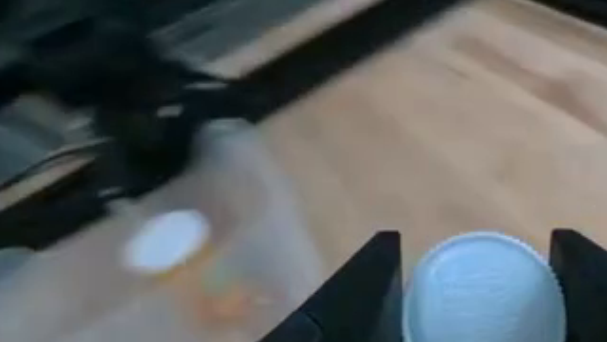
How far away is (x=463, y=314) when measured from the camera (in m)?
0.089

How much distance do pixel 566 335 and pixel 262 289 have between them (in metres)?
0.339

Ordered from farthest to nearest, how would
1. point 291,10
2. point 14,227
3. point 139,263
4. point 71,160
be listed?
point 291,10 > point 71,160 > point 14,227 > point 139,263

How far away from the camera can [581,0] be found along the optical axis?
0.487 metres

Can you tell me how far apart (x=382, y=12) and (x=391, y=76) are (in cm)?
10.7

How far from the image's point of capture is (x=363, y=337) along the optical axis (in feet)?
0.224

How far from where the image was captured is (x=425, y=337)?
9.0cm

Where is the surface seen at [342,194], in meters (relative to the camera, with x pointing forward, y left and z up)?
(0.455, -0.030, -0.017)

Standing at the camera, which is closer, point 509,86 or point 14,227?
point 509,86

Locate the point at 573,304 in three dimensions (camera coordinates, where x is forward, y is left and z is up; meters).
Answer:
(0.082, -0.038, -0.019)

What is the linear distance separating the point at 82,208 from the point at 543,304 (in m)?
0.530

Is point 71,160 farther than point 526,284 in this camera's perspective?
Yes

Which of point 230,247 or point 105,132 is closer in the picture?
point 230,247

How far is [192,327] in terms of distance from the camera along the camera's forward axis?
41.2 cm

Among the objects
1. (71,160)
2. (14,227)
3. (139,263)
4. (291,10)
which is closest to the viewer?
(139,263)

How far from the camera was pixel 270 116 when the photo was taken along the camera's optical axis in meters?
0.589

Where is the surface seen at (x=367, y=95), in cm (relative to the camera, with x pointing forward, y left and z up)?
(54.4, -5.8, 6.7)

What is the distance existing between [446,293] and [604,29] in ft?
1.498

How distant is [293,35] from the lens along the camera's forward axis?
0.688 metres

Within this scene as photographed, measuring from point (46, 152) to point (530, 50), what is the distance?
0.533m

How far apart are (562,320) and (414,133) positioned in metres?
0.394

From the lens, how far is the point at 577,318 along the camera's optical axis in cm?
8.0

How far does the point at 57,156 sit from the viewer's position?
69.8 cm
